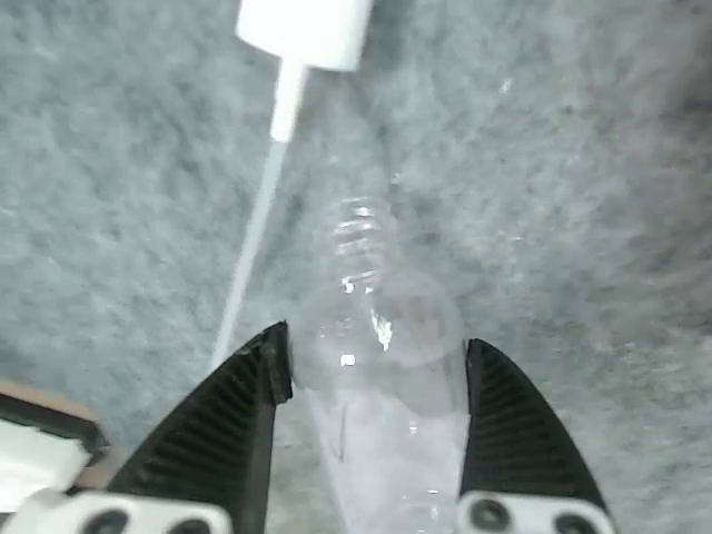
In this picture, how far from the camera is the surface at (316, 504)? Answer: 7.4 in.
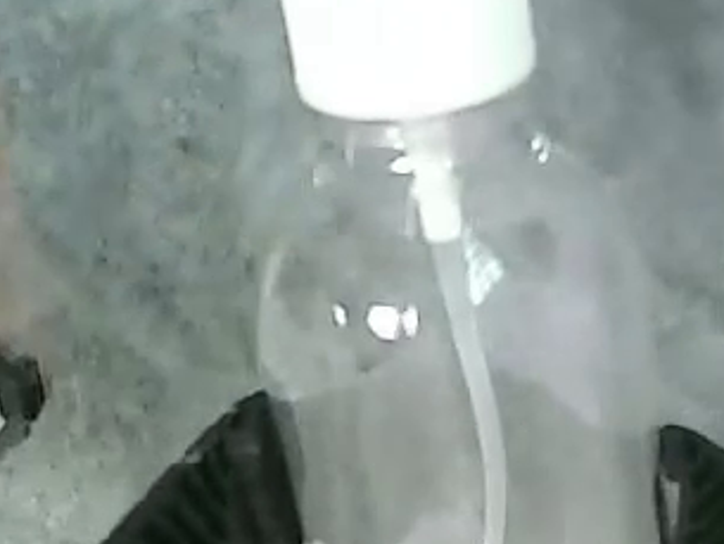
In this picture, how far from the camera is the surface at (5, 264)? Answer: 7.6 in.
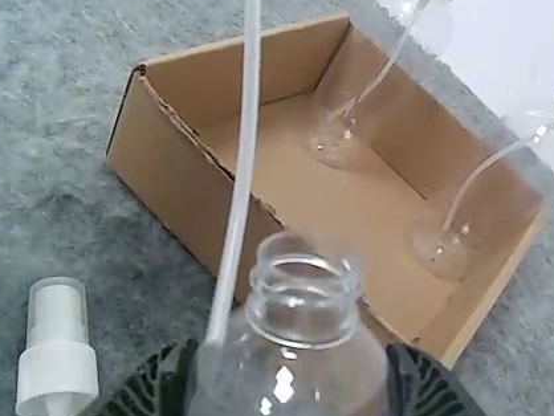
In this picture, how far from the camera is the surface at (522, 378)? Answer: 14.6 in.
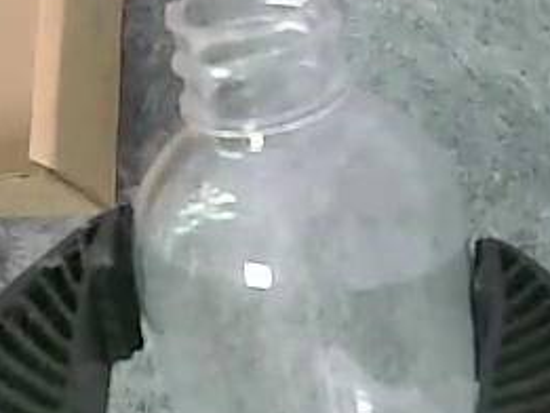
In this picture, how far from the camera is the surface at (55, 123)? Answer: 6.9 in.
